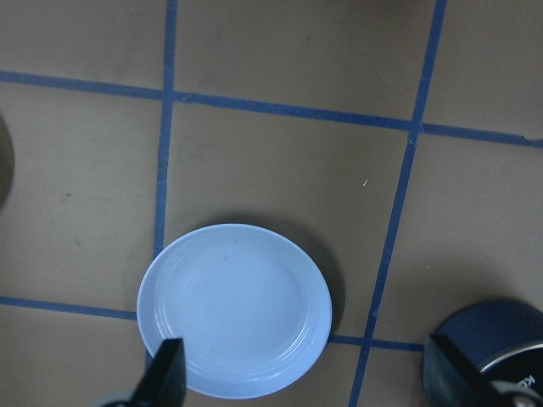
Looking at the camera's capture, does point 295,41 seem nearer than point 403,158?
Yes

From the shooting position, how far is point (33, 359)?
0.45 metres

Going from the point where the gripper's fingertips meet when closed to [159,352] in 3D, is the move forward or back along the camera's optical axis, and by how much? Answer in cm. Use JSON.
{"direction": "back", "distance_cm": 2.7}

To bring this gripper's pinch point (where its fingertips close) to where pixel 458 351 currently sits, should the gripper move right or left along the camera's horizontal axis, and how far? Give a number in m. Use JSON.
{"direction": "right", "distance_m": 0.050}

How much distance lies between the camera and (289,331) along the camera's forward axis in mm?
436

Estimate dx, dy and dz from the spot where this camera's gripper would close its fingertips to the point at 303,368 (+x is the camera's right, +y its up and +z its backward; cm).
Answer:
(2.1, -12.2, -27.0)

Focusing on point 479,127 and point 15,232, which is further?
point 15,232

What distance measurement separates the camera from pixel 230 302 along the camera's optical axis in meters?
0.43

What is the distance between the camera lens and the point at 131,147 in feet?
1.27

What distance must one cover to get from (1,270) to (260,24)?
373 millimetres

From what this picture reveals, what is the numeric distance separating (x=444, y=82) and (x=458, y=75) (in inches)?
0.56

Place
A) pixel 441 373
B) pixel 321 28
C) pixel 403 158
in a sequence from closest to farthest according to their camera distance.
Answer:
pixel 441 373 < pixel 321 28 < pixel 403 158

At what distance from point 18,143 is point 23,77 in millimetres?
64

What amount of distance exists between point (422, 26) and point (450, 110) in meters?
0.08

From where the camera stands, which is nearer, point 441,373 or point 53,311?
point 441,373

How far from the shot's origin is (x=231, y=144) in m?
0.39

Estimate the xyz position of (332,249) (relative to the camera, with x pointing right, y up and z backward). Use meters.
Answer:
(0.062, -0.049, -0.416)

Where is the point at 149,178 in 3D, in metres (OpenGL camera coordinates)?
(-0.124, 0.025, -0.397)

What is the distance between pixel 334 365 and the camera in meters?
0.45

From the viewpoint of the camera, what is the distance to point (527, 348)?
1.156 ft

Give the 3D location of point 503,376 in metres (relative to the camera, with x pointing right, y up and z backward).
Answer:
(0.212, -0.160, -0.362)

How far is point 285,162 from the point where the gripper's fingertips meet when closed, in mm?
252

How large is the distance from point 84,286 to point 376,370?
34.0 cm

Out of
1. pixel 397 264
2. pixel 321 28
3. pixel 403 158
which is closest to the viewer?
pixel 321 28

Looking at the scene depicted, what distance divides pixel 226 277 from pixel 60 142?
8.45 inches

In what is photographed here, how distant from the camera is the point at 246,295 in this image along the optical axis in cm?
42.6

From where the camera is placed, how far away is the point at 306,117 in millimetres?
380
